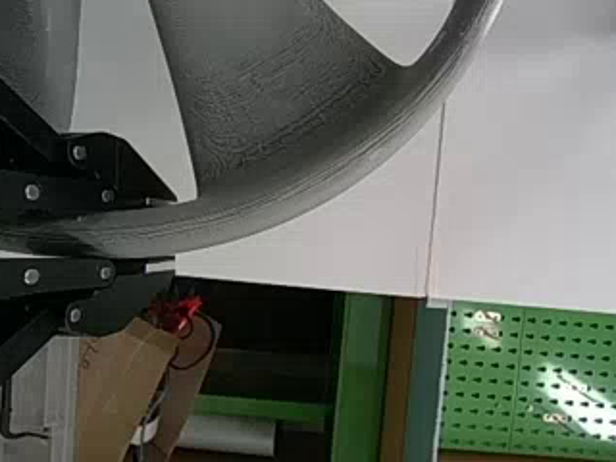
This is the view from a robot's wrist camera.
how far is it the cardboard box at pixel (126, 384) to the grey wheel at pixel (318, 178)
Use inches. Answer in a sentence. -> From the cardboard box at pixel (126, 384) to the grey wheel at pixel (318, 178) it is 28.0 in.
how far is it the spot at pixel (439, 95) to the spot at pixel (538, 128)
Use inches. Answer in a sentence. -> From the spot at pixel (439, 95) to the spot at pixel (538, 128) it is 11.5 in.
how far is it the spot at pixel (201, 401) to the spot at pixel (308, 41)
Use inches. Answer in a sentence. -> From the spot at pixel (201, 401) to the spot at pixel (308, 41) it is 42.9 in.
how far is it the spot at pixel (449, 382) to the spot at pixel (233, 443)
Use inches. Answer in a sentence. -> From the spot at pixel (449, 382) to the spot at pixel (233, 443) it is 25.5 in.
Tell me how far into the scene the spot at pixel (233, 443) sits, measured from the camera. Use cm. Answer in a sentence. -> From the lens, the spot at pixel (233, 443) is about 108.0 cm away.
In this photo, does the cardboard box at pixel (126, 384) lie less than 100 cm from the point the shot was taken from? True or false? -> true
